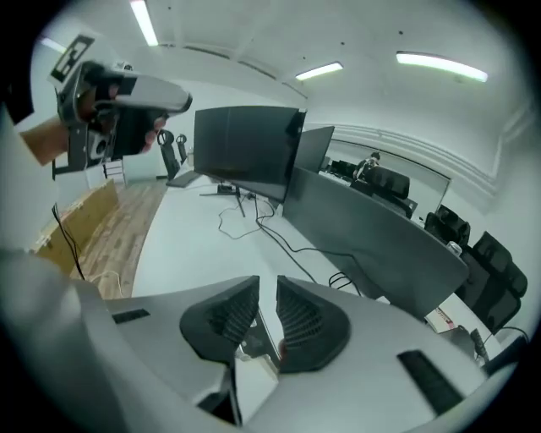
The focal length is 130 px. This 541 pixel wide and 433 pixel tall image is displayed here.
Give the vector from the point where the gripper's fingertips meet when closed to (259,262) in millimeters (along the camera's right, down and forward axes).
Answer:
(-25, 93, 266)

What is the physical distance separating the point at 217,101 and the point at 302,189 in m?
3.842

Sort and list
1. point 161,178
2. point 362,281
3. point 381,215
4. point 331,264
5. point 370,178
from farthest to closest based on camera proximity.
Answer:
point 161,178 > point 370,178 > point 331,264 > point 362,281 > point 381,215

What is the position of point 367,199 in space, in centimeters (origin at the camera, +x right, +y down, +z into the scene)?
(25.6, -4.0, 28.7)

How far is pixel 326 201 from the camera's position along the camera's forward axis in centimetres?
40.7

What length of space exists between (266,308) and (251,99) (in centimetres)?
444.7

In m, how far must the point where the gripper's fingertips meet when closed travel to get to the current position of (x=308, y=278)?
0.304

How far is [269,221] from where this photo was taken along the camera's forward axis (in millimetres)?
592

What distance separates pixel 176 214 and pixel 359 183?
1.250 metres

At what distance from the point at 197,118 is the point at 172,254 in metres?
0.703

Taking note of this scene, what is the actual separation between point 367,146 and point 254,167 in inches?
145.43

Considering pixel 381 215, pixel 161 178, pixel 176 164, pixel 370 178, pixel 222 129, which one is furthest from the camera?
pixel 161 178

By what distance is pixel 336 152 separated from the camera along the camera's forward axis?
3.481 metres

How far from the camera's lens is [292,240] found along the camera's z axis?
49.4cm

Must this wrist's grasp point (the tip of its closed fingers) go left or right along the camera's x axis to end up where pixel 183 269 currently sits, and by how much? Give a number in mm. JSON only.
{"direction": "left", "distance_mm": 226}

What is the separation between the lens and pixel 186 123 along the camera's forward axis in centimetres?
249.1

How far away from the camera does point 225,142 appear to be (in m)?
0.539

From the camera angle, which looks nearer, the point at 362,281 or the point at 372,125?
the point at 362,281

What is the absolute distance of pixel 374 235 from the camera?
0.280 metres

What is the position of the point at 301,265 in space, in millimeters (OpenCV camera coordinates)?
(103, 164, 392)

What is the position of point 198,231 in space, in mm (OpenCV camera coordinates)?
(-265, 62, 434)

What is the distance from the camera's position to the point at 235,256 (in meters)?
0.375

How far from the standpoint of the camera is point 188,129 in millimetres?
2597

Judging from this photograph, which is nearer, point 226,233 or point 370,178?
point 226,233

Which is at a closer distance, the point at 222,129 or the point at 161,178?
the point at 222,129

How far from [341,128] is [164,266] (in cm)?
406.1

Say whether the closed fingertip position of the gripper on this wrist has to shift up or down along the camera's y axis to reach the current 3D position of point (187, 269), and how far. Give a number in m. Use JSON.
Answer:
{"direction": "down", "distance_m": 0.096}
